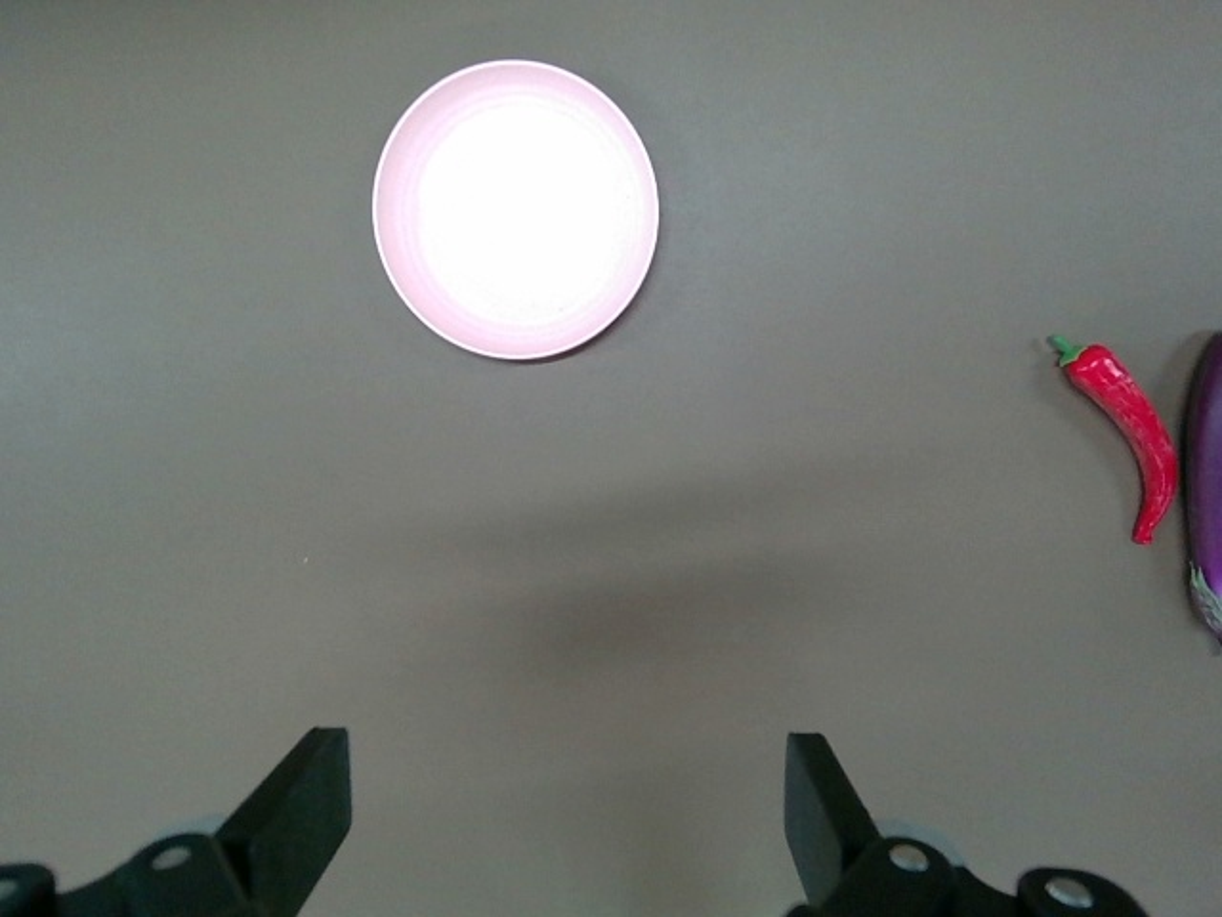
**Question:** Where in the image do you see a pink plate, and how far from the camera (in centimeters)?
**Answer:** (518, 209), 52.4 cm

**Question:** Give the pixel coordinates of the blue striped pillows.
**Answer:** No blue striped pillows in view

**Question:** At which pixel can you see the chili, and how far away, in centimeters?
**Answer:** (1140, 434), 52.4 cm

